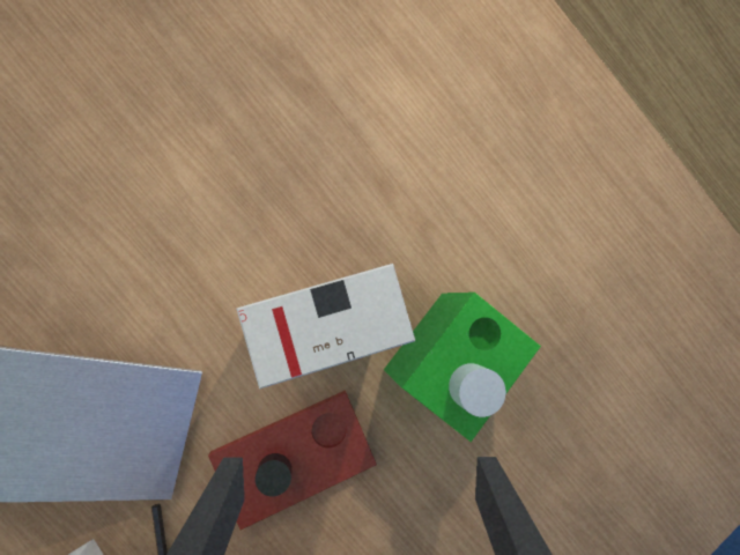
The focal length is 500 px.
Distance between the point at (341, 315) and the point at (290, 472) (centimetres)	15
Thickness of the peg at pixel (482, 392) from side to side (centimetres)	3
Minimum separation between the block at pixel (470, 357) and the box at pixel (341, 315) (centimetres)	2
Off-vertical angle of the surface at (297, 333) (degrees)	90
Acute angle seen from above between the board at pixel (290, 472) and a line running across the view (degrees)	23
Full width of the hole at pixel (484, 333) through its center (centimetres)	2
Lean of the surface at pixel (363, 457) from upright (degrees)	90
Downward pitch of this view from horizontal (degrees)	83
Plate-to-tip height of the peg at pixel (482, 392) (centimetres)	2
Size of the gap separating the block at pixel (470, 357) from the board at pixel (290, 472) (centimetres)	3
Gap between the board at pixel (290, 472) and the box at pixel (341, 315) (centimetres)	4
